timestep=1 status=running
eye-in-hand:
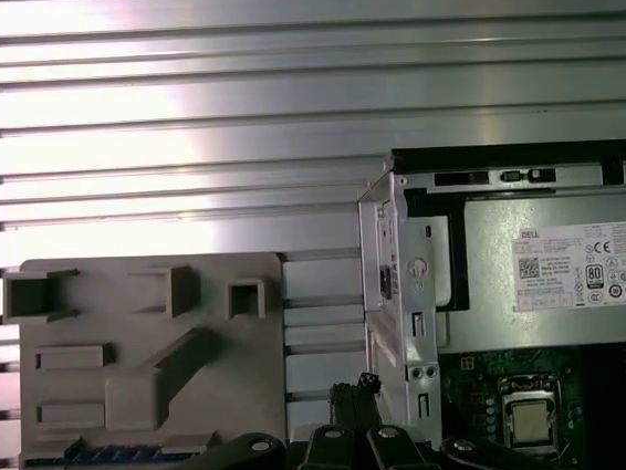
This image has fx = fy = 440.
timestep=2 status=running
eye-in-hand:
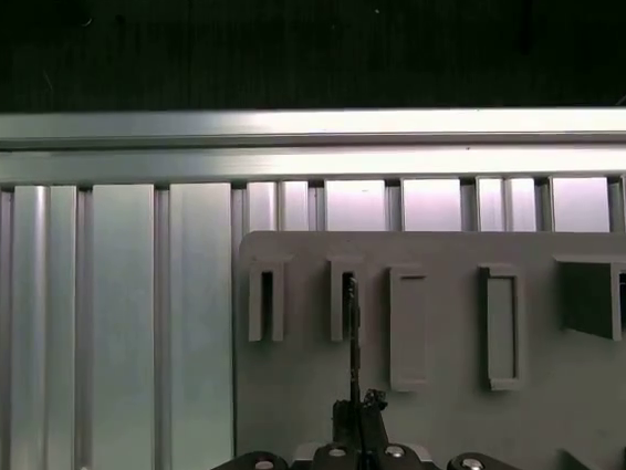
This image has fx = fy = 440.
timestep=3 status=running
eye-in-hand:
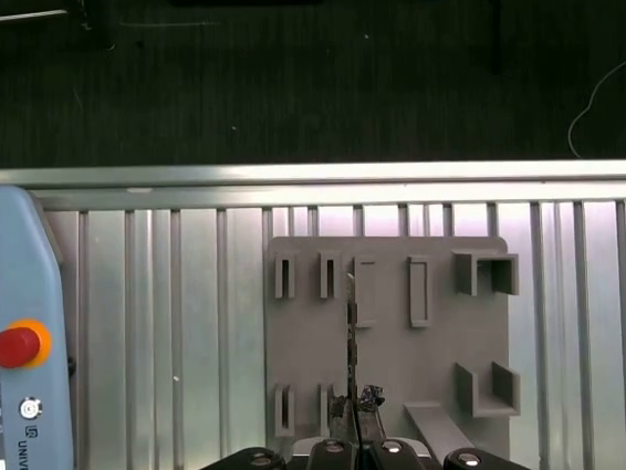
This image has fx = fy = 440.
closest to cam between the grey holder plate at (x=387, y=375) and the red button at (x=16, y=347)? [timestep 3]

The red button

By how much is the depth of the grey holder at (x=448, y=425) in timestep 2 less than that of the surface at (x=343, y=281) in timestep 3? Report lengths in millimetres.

152 millimeters

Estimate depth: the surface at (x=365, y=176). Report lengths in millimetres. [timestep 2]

~226 millimeters

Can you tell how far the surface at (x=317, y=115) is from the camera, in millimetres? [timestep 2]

~226 millimeters

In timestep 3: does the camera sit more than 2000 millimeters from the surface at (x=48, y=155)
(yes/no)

No

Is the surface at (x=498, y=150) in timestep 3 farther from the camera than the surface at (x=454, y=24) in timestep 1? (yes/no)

Yes

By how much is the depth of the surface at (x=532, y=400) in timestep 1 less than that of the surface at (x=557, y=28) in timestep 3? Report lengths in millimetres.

852 millimeters

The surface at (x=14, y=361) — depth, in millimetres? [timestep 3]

~319 millimeters

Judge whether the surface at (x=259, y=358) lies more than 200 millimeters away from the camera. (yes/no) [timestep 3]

Yes

